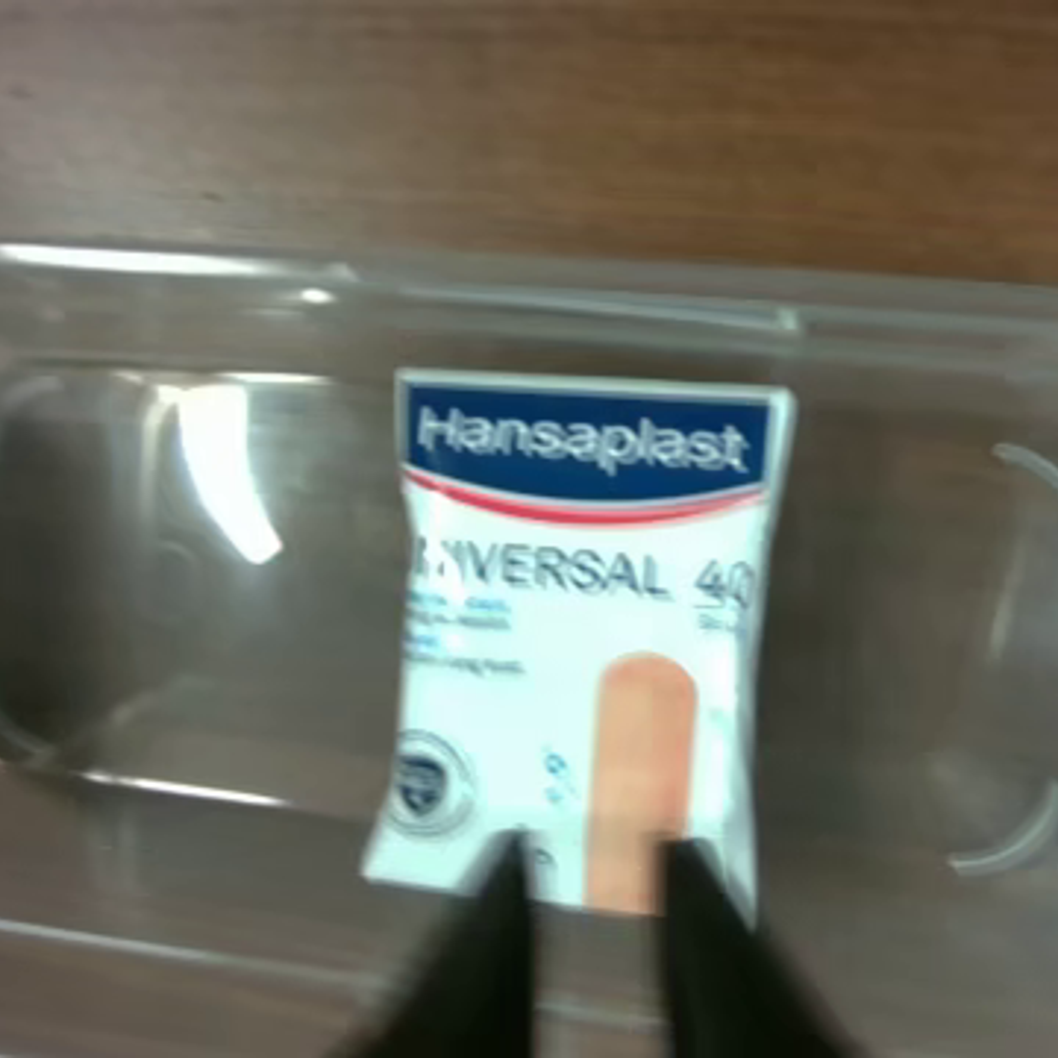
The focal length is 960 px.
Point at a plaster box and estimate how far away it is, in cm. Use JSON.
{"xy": [583, 636], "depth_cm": 18.8}
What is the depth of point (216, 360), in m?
0.245
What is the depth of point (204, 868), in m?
0.253
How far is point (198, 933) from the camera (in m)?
0.254
